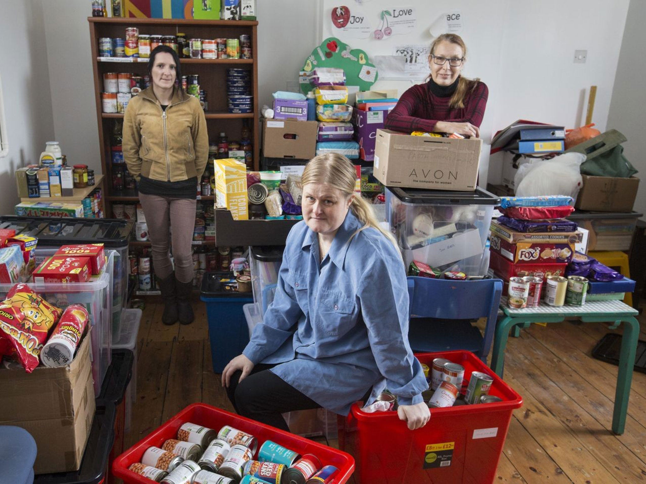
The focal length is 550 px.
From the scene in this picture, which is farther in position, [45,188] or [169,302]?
[169,302]

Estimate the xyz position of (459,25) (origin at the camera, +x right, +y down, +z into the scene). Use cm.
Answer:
(95, -150, 380)

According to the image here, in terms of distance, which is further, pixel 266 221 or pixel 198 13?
pixel 198 13

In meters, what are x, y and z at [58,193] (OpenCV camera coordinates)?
(-1.42, -0.26, 2.94)

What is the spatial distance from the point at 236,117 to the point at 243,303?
1.59 meters

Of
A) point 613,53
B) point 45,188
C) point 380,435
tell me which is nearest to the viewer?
point 380,435

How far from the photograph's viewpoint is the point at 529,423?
2.46 meters

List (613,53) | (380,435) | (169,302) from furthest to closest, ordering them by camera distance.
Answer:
(613,53) → (169,302) → (380,435)

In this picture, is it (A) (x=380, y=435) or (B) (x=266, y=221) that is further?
(B) (x=266, y=221)

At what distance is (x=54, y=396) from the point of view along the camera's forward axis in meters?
1.37

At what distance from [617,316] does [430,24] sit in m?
2.46

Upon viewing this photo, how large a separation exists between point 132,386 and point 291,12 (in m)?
2.74

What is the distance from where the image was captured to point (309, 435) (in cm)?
208

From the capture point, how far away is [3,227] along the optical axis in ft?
7.04

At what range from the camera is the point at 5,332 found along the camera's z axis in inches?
50.1

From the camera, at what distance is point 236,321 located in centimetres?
264

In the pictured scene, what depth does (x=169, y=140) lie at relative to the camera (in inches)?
124

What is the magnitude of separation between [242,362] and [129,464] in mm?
489

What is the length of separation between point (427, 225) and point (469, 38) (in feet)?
7.44

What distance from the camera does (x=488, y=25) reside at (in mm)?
3834

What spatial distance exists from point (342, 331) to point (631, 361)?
4.42ft

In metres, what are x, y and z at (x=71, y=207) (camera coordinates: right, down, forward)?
(-1.29, -0.18, 2.81)

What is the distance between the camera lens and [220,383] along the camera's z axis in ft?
8.91
